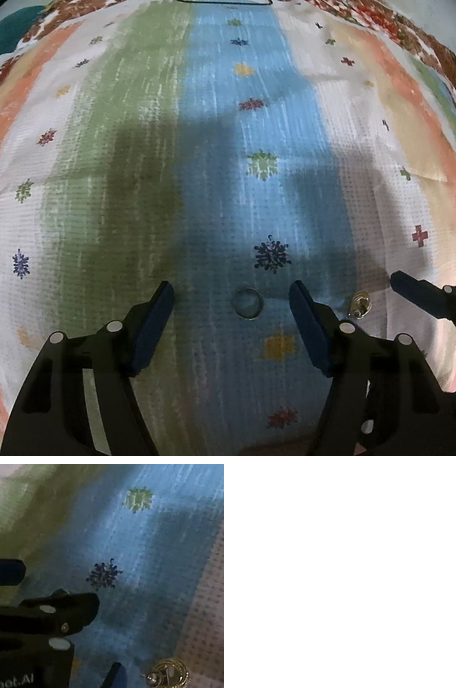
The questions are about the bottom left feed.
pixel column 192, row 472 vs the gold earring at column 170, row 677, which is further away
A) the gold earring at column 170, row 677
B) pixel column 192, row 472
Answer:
B
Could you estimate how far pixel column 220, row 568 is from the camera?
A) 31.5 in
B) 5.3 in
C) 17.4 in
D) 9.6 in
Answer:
B
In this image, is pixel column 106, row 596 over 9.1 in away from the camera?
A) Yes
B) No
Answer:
B
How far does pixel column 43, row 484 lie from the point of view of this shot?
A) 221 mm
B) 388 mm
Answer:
A
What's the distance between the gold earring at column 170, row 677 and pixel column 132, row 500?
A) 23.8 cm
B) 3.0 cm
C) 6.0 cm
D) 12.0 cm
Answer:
D
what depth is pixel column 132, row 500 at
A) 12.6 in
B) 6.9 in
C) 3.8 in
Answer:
B
